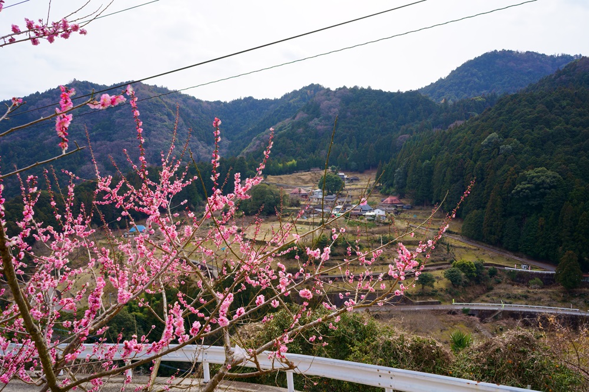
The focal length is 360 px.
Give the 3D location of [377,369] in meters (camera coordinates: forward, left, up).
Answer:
(3.07, -0.72, -1.49)

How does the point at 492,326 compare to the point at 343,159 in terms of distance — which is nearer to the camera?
the point at 492,326

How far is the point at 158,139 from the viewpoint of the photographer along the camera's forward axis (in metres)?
68.3

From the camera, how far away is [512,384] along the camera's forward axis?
3.74m

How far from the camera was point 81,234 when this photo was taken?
3.95 metres

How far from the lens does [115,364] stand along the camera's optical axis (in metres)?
4.15

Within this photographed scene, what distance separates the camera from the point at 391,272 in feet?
9.66

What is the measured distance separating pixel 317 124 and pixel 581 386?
75.2 meters

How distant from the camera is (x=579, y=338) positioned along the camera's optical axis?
215 inches

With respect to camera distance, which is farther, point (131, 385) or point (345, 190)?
point (345, 190)

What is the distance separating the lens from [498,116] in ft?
131

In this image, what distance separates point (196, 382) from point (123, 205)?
6.86 ft

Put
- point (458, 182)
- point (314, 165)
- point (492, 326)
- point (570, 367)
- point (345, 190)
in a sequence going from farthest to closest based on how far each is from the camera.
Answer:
point (314, 165)
point (345, 190)
point (458, 182)
point (492, 326)
point (570, 367)

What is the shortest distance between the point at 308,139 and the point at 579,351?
218ft

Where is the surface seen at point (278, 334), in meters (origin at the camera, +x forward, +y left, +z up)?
(4.90, 0.21, -1.90)

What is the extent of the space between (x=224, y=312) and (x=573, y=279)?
2648 centimetres

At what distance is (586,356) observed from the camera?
4.18m

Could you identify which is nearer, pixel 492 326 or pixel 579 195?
pixel 492 326

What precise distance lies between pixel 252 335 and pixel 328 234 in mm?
20965

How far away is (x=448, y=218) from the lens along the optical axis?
326 cm

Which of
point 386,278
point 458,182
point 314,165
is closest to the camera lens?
point 386,278

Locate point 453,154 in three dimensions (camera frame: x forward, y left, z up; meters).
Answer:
(38.22, -17.00, 4.45)

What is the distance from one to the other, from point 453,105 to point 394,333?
81.9 meters
